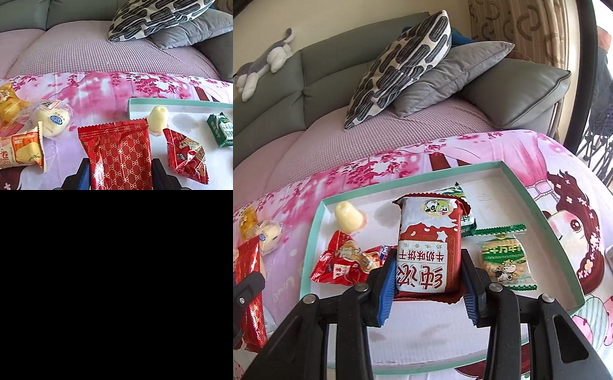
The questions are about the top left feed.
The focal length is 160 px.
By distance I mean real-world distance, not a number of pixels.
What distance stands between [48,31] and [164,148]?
0.765m

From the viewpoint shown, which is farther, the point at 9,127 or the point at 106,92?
the point at 106,92

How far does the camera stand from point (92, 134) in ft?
0.397

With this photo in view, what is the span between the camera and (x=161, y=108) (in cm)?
24.2

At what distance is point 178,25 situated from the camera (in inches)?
19.37

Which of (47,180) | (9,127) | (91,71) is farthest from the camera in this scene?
(91,71)

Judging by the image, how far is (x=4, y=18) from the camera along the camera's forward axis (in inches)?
27.45

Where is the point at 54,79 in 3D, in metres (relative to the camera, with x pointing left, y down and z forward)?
(0.145, -0.041, 0.344)

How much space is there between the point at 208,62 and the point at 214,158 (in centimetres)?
41.6

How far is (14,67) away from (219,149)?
1.932 ft

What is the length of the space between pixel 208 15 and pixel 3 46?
865mm

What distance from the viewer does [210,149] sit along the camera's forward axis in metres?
0.227

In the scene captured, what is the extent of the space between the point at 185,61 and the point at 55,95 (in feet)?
1.355

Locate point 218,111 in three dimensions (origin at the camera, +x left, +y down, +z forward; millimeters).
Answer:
(-232, 28, 301)

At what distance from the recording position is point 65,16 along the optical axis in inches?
31.09

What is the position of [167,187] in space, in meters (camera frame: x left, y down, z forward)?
(-0.029, 0.051, 0.073)

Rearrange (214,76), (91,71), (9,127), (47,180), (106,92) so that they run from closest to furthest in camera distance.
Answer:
(47,180) < (9,127) < (106,92) < (91,71) < (214,76)

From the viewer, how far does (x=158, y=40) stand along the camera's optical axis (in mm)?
512

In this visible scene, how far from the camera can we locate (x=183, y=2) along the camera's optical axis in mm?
396

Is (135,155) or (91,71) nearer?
(135,155)

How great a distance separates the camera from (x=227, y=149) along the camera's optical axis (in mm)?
229

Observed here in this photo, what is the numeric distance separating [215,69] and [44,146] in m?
0.593

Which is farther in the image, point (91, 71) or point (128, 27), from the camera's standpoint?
point (128, 27)
